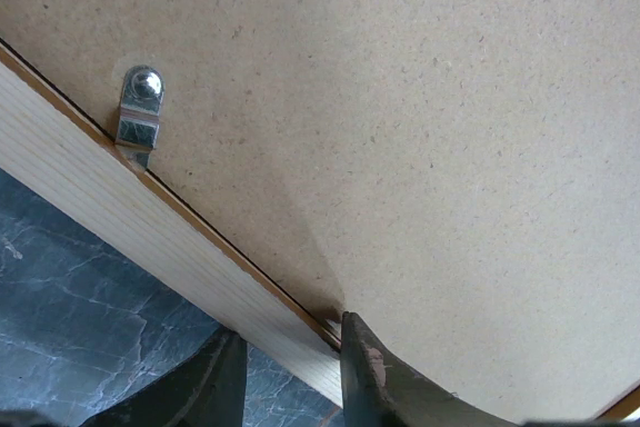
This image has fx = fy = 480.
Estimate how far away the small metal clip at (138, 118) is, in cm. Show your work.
True size ≈ 1.9 cm
Opposite edges: (132, 159), (146, 66)
Size in the image = √((146 − 132)² + (159 − 66)²) = 94 px
Depth = focal length × true size ÷ size in the image = 480 × 1.9 ÷ 94 = 9.7 cm
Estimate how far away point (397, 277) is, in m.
0.154
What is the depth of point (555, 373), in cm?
23.0
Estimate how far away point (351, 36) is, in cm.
10.6
